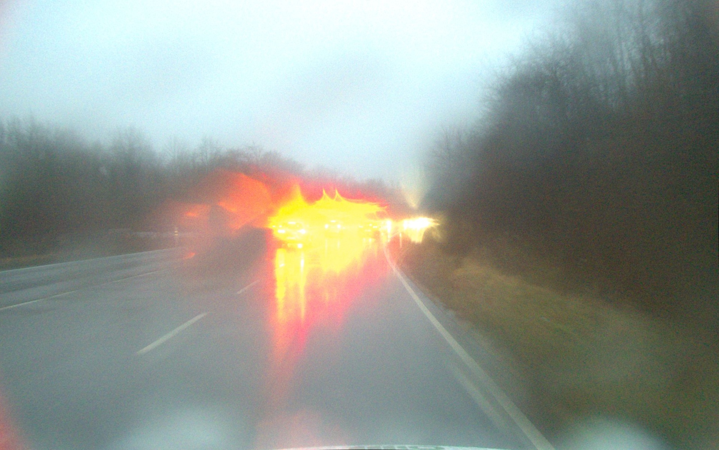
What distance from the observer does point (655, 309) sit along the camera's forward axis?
13253 millimetres

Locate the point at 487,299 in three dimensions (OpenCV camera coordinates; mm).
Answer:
(2700, 1657, 13417)

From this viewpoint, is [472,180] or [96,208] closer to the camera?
[472,180]

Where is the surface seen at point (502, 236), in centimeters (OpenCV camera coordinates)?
(589, 61, 2603)

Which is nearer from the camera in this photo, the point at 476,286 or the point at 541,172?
the point at 476,286

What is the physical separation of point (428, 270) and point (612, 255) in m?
6.90

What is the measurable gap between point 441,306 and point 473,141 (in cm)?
2183

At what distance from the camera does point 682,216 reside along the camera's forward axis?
11896 millimetres

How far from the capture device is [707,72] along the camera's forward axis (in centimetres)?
1134

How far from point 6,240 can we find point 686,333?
29.7m

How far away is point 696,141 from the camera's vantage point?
1132cm

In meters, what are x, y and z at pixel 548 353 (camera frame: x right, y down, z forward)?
(2.34, 1.61, 7.75)

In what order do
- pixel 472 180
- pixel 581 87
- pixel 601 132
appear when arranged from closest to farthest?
pixel 601 132 → pixel 581 87 → pixel 472 180

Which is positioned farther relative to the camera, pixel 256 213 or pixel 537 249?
pixel 256 213

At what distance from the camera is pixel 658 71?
12780mm

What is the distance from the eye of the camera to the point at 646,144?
46.9 ft

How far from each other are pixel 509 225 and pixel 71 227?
24693 mm

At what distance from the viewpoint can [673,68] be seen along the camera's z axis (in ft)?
39.0

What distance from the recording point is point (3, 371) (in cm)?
639

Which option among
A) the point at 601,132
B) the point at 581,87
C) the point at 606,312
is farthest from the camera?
the point at 581,87

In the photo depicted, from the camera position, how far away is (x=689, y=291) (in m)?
10.9

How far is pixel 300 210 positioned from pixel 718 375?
68871mm

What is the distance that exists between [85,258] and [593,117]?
20130 millimetres
